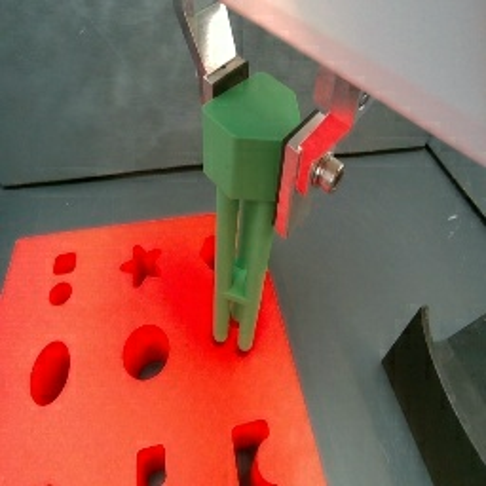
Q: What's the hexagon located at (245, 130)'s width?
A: Approximately 3.4 centimetres.
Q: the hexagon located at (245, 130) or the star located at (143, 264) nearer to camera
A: It looks like the hexagon is nearer.
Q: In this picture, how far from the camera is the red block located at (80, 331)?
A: Maybe 23.6 centimetres.
